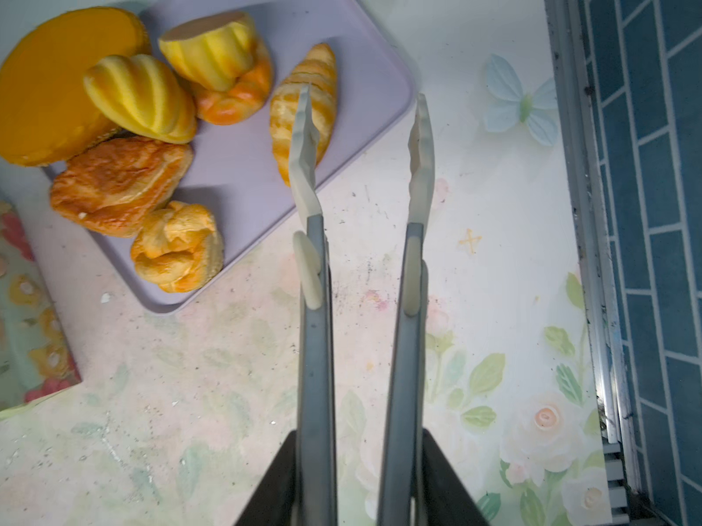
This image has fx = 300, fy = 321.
By my estimate, the spot at pixel (x=240, y=500) is 12.8 in from the camera.
Looking through the camera, the spot at pixel (x=543, y=59) is about 13.5 in away.
The spot at pixel (x=443, y=447) appears at a camera distance of 12.8 in.
